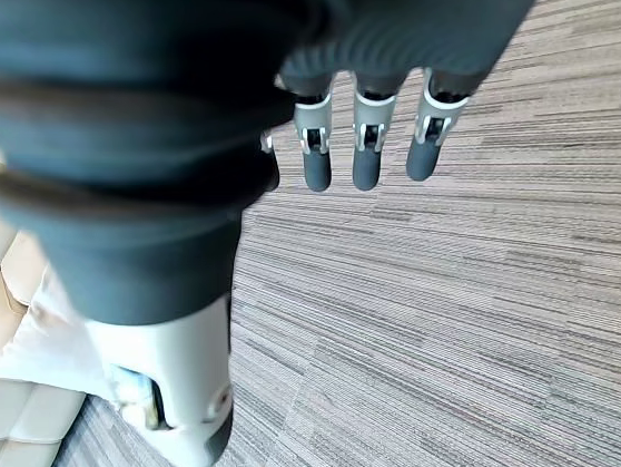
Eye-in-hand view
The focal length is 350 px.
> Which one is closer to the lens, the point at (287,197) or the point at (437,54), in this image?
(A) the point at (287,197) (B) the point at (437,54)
B
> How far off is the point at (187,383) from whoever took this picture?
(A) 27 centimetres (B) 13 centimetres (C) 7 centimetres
C
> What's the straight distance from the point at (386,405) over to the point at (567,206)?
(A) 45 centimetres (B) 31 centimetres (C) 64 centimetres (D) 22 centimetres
A
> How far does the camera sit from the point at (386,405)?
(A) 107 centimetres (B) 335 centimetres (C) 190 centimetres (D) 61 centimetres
D
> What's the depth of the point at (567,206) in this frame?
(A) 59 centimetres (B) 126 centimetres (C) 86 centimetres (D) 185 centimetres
A
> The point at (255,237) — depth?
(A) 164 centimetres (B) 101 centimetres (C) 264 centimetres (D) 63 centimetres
B
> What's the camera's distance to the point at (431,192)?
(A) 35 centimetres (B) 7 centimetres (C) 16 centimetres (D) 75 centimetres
D
